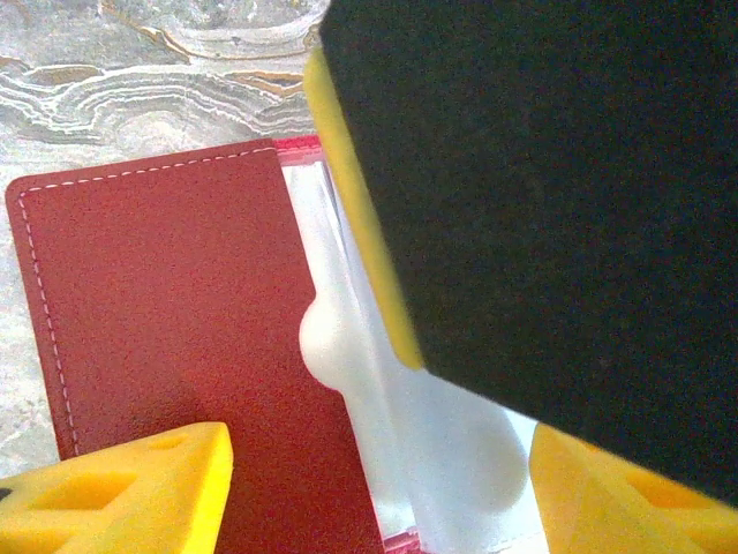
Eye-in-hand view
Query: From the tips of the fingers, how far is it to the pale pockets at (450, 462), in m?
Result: 0.021 metres
